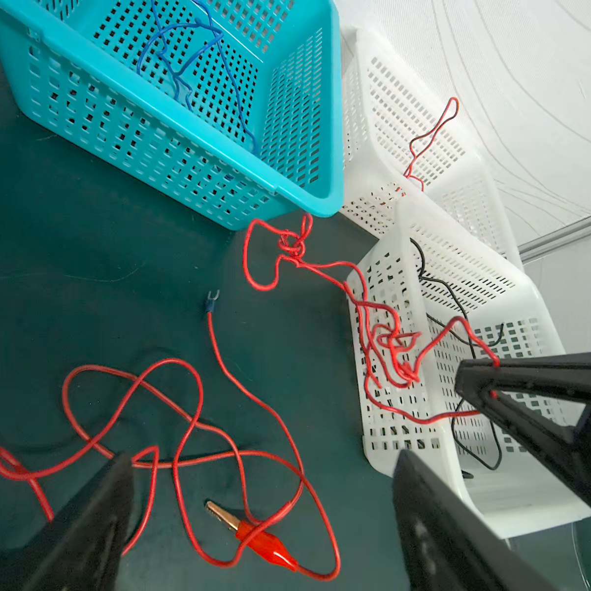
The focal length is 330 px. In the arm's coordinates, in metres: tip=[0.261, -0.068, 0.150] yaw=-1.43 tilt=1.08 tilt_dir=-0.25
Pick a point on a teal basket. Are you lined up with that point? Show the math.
Teal basket: pixel (68, 46)
Going straight down, the gripper lands at: (117, 478)
Error right in the picture ≈ -0.084 m
Error up in the picture ≈ 0.171 m
Picture right, in the arm's axes = (cos(yaw), sin(yaw)) = (cos(-1.43), sin(-1.43)) = (0.140, -0.990)
Picture up, in the arm's axes = (-sin(yaw), cos(yaw)) = (0.990, 0.140)
Move = error right × picture right + error up × picture up = -0.084 × (0.140, -0.990) + 0.171 × (0.990, 0.140) = (0.158, 0.107) m
New position = tip + move = (0.261, -0.068) + (0.158, 0.107) = (0.419, 0.039) m
Distance to move = √(0.158² + 0.107²) = 0.191 m
Lined up (within 0.02 m)? 0.191 ≥ 0.02, so no
